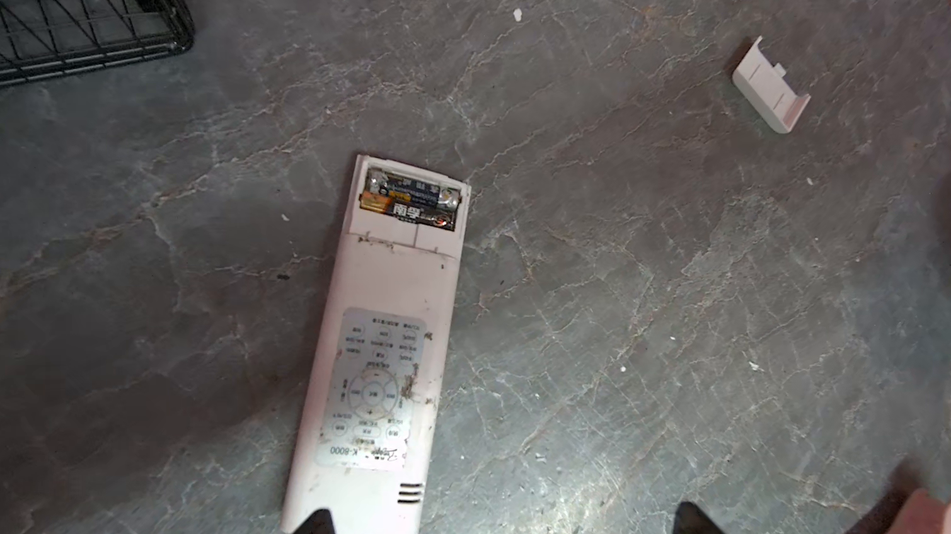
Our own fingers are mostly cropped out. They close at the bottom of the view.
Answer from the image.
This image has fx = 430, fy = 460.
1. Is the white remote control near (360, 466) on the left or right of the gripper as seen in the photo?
left
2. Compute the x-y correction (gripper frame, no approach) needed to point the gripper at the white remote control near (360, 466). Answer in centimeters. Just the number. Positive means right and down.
(-5.8, 5.3)
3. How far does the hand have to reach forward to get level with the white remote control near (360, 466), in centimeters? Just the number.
6.5
